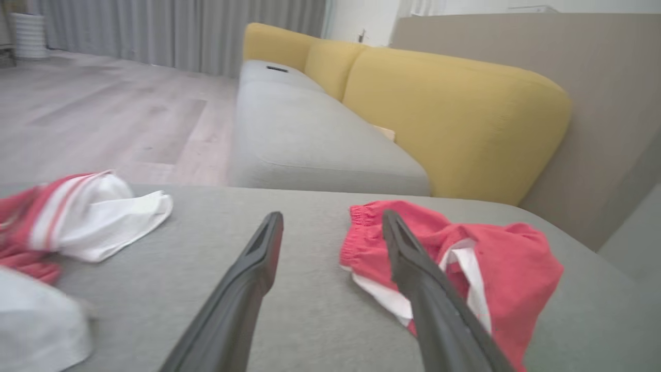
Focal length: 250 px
What depth would a depth sensor at the camera report for the point at column 143, row 185? Report lengths in centimetres.
36.0 cm
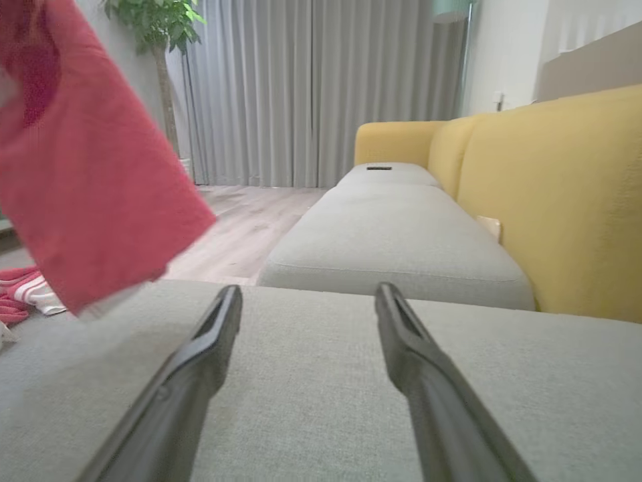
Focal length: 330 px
What depth would a depth sensor at the camera report for the point at column 29, row 305? Report lengths in centimetres.
40.9 cm
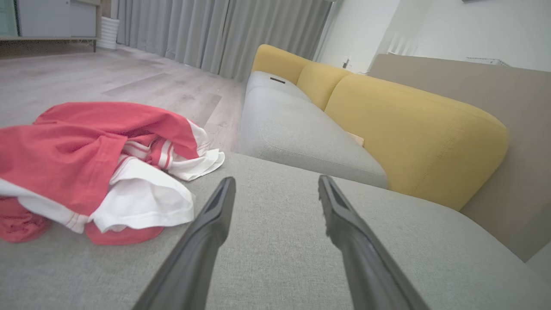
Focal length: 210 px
What depth would a depth sensor at the camera report for the point at column 214, row 33? Report lengths in centimetres.
328.1 cm
